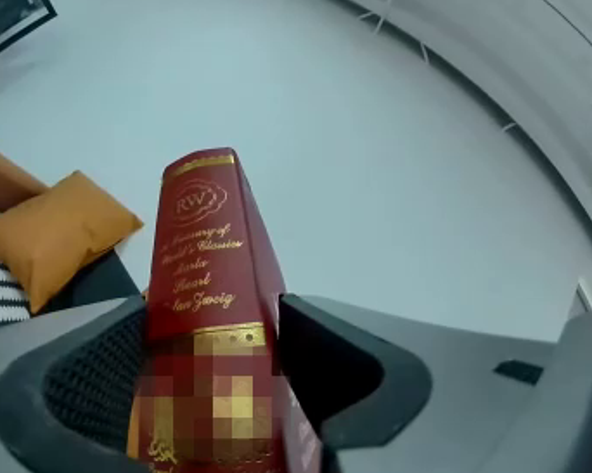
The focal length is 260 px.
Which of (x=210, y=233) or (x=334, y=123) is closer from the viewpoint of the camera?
(x=210, y=233)

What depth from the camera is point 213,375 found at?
7.8 centimetres

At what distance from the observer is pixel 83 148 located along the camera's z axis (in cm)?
92.7

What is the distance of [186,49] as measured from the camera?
1.145m

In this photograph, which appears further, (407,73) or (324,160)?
(407,73)

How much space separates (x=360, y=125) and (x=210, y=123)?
73.4cm

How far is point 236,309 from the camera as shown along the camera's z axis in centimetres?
8.7

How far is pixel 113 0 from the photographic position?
1120 millimetres

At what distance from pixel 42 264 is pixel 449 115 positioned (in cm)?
194.9

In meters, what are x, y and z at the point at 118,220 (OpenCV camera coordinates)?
(-0.637, -0.031, 0.816)

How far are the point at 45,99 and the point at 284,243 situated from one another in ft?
5.183

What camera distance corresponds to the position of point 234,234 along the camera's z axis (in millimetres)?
96

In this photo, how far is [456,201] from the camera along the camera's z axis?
1256 mm

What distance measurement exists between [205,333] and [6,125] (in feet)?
6.213

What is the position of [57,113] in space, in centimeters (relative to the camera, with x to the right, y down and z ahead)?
(-126.5, -62.1, 91.6)

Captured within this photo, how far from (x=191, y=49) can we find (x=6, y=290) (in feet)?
4.820

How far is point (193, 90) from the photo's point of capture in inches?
43.32

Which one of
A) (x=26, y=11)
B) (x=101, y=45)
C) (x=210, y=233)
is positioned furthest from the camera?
(x=101, y=45)

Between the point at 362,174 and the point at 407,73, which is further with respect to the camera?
the point at 407,73

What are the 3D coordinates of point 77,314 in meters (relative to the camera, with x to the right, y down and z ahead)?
(-0.065, 0.029, 0.065)

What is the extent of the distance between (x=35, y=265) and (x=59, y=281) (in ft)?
0.312

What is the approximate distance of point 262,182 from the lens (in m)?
1.080

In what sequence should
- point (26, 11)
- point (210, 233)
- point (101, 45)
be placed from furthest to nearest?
point (101, 45)
point (26, 11)
point (210, 233)
